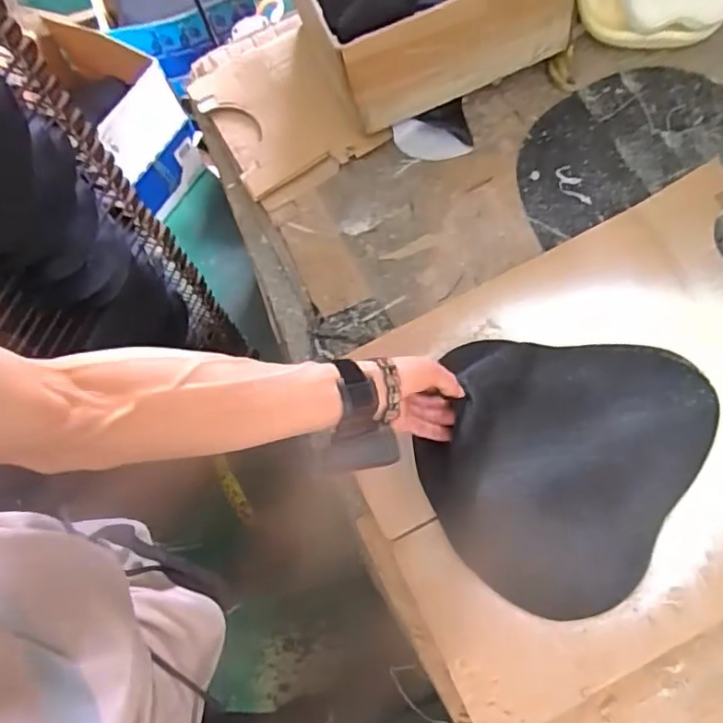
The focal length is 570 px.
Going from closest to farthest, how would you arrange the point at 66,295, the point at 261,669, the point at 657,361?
the point at 657,361, the point at 66,295, the point at 261,669

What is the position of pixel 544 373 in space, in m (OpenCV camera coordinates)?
(0.225, 0.016, 0.672)

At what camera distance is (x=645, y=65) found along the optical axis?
2.830 feet

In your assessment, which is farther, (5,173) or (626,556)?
(5,173)

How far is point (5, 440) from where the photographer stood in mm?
337

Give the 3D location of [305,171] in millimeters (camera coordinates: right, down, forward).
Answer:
(-72, -263, 868)

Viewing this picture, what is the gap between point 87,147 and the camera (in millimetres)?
937

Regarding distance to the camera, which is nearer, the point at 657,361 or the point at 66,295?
the point at 657,361

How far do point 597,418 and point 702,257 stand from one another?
26.0cm

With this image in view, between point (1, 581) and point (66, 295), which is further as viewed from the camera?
point (66, 295)

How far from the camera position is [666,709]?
1.676 ft

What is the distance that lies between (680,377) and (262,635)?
110.7 cm

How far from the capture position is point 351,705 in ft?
4.02

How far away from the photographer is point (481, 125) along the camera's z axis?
34.21 inches

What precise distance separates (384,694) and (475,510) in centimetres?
85.3

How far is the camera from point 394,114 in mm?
834

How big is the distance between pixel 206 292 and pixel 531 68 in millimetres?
777

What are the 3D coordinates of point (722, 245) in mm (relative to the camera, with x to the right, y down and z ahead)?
(477, -151, 720)

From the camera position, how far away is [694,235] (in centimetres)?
71.2

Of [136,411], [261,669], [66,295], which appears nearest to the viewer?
[136,411]

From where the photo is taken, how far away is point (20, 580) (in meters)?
0.41

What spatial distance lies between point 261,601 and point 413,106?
1.09m

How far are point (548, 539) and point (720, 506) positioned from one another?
198mm
